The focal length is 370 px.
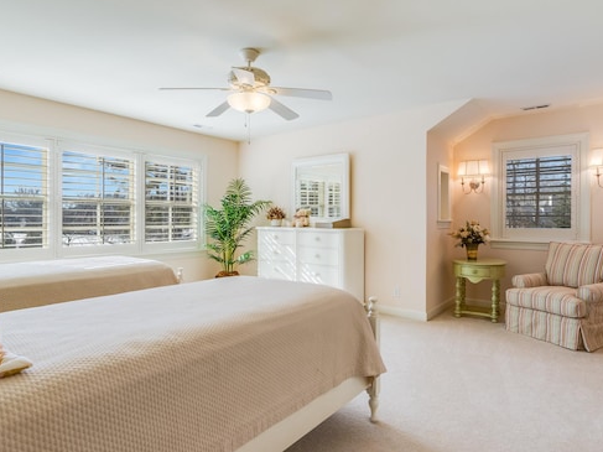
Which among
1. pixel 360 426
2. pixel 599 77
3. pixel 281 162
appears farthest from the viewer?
pixel 281 162

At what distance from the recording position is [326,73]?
11.1 feet

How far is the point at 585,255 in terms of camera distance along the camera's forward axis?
3822mm

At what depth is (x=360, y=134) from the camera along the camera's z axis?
193 inches

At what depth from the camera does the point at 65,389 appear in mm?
1063

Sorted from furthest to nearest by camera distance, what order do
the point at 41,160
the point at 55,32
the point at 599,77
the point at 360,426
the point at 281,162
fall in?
1. the point at 281,162
2. the point at 41,160
3. the point at 599,77
4. the point at 55,32
5. the point at 360,426

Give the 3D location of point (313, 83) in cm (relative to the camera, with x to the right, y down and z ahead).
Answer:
(13, -138, 359)

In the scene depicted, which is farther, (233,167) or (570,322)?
(233,167)

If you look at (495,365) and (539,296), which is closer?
(495,365)

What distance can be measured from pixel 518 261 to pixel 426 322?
59.8 inches

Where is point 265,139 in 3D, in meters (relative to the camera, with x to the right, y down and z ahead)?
(-0.57, -1.40, 6.00)

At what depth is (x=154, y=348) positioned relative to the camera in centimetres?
132

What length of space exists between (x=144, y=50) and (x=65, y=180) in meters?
2.30

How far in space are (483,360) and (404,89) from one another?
2.67 metres

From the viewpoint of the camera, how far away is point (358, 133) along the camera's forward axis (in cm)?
493

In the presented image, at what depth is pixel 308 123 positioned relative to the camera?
517 cm

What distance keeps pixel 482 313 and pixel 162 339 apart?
420 centimetres

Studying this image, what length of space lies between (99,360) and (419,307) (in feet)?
12.8

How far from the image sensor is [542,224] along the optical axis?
454cm

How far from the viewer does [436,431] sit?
7.11ft

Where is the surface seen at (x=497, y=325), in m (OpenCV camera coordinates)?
(2.24, 1.13, 4.22)

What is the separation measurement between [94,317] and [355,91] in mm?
3152

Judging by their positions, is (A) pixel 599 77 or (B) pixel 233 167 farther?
(B) pixel 233 167
